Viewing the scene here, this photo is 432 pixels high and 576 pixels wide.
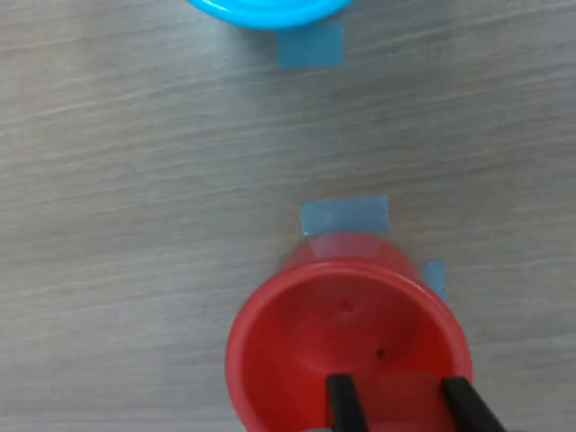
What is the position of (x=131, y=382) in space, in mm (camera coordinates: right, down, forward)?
(-88, 94, 316)

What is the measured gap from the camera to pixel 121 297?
11.97 inches

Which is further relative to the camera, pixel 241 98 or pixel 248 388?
pixel 241 98

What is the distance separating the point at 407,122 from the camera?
0.262 meters

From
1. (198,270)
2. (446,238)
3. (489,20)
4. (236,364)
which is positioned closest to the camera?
(236,364)

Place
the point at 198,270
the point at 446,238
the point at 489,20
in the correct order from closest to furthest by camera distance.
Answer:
the point at 489,20 → the point at 446,238 → the point at 198,270

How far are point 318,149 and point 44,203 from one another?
5.88 inches

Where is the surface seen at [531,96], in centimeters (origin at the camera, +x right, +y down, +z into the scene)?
(11.1, -5.5, 25.2)

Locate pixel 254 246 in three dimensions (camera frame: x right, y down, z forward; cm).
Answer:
(-1.7, 1.5, 28.7)

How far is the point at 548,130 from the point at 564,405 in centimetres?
14.2

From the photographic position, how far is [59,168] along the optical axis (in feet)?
0.953

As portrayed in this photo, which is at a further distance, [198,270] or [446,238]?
[198,270]

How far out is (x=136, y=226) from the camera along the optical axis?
0.961 ft

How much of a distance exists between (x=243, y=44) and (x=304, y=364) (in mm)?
166

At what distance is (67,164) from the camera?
28.9 cm

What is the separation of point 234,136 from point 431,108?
96 millimetres

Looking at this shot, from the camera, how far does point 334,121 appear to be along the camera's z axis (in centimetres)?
26.6

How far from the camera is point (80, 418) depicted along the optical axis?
32.6cm

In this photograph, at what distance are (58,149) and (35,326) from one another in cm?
10.3

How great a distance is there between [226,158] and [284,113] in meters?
0.037

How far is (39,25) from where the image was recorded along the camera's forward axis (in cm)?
27.4

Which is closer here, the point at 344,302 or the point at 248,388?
the point at 248,388

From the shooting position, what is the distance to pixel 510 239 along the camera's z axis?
0.882 ft
